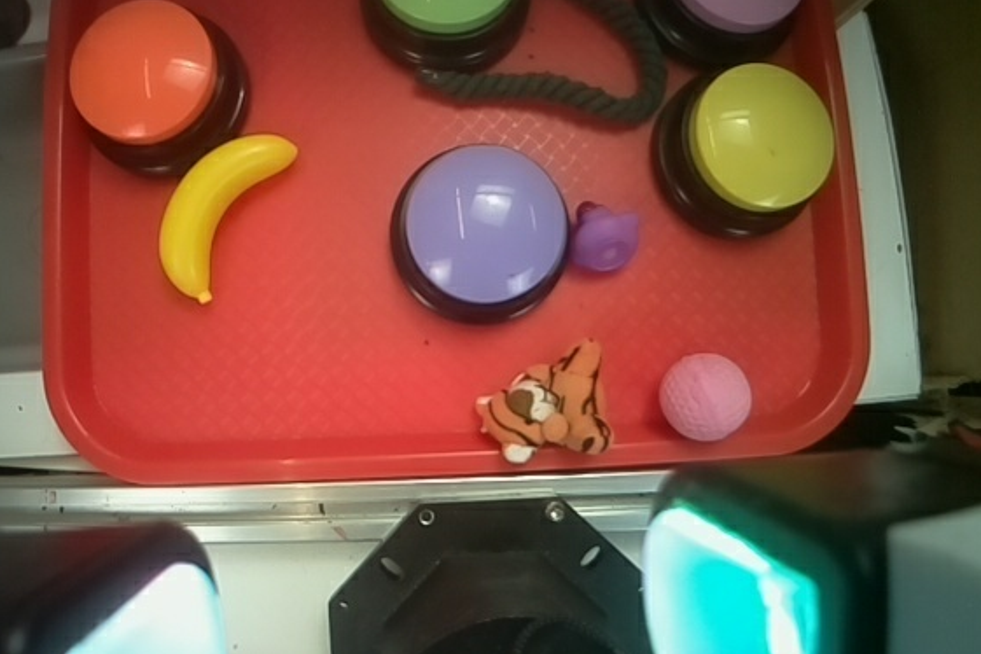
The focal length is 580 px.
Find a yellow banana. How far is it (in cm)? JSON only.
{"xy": [219, 207], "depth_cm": 30.5}
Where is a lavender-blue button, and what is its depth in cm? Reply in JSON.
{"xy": [478, 228], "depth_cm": 28.2}
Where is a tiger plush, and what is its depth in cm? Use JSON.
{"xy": [548, 404], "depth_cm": 28.8}
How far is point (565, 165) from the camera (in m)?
0.321
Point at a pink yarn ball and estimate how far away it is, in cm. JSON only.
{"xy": [705, 397], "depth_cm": 28.4}
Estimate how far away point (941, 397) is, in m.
0.313
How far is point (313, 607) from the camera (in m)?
0.308
